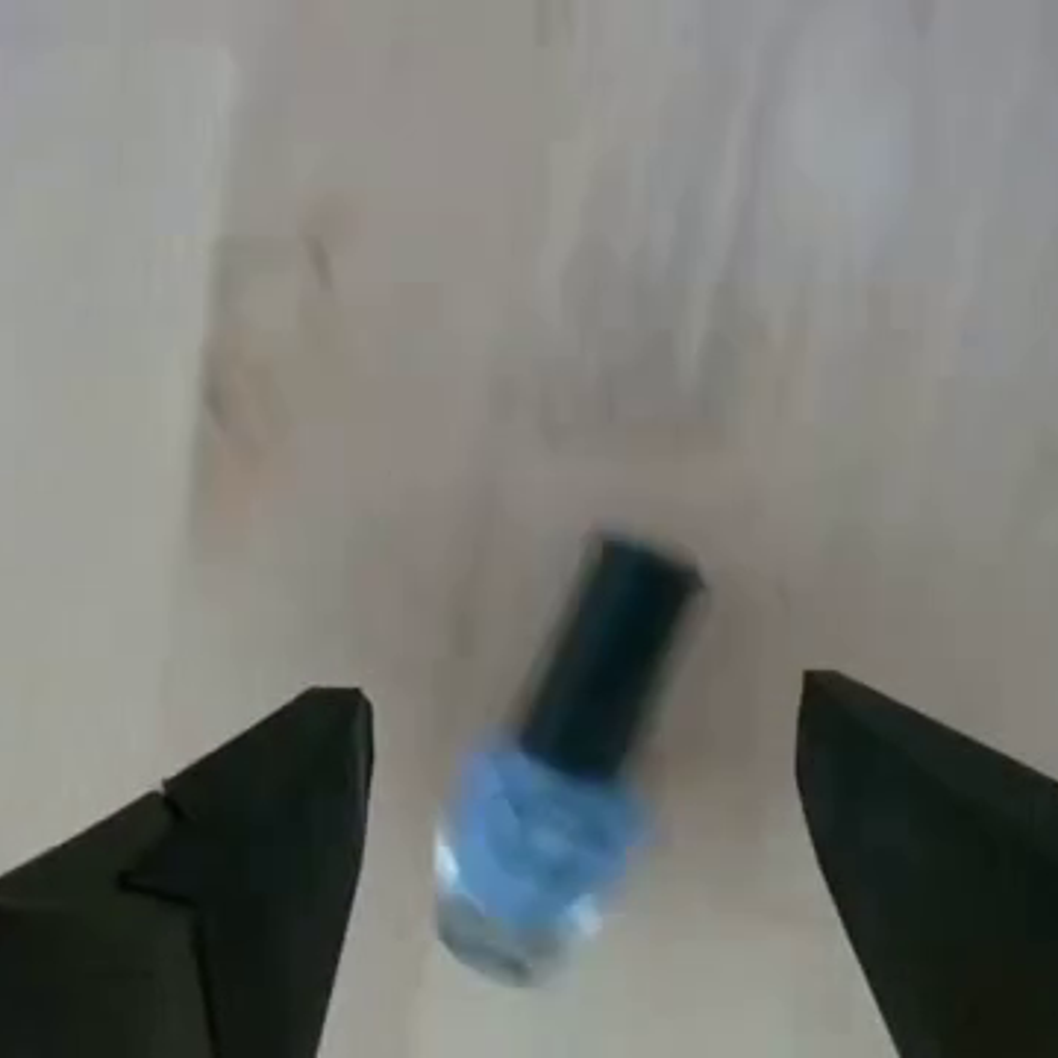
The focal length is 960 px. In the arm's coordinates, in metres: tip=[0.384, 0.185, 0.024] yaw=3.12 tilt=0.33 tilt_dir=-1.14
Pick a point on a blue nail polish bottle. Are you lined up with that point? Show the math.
Blue nail polish bottle: at (539, 833)
Spot straight below the gripper: (591, 669)
Error right in the picture ≈ -0.007 m
Error up in the picture ≈ -0.024 m
Picture right, in the arm's axes = (cos(yaw), sin(yaw)) = (cos(3.12), sin(3.12)) = (-1.000, 0.022)
Picture up, in the arm's axes = (-sin(yaw), cos(yaw)) = (-0.022, -1.000)
Move = error right × picture right + error up × picture up = -0.007 × (-1.000, 0.022) + (-0.024) × (-0.022, -1.000) = (0.008, 0.024) m
New position = tip + move = (0.384, 0.185) + (0.008, 0.024) = (0.392, 0.209) m
Distance to move = √(0.008² + 0.024²) = 0.025 m
Lined up (within 0.02 m)? 0.025 ≥ 0.02, so no
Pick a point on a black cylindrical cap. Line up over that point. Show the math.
Black cylindrical cap: at (639, 586)
Spot straight below the gripper: (591, 669)
Error right in the picture ≈ 0.006 m
Error up in the picture ≈ 0.011 m
Picture right, in the arm's axes = (cos(yaw), sin(yaw)) = (cos(3.12), sin(3.12)) = (-1.000, 0.022)
Picture up, in the arm's axes = (-sin(yaw), cos(yaw)) = (-0.022, -1.000)
Move = error right × picture right + error up × picture up = 0.006 × (-1.000, 0.022) + 0.011 × (-0.022, -1.000) = (-0.006, -0.011) m
New position = tip + move = (0.384, 0.185) + (-0.006, -0.011) = (0.378, 0.174) m
Distance to move = √((-0.006)² + (-0.011)²) = 0.013 m
Lined up already (within 0.02 m)? 0.013 < 0.02, so yes
